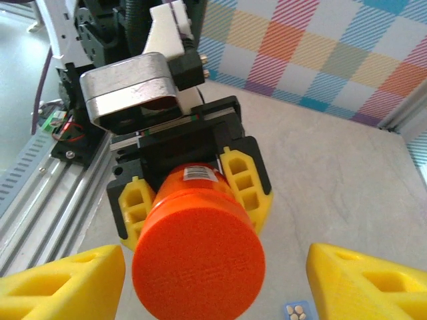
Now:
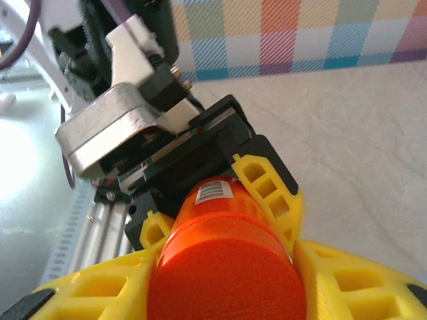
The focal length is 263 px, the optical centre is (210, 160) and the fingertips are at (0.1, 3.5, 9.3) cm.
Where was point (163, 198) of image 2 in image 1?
[148, 169]
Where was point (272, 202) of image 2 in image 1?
[245, 196]
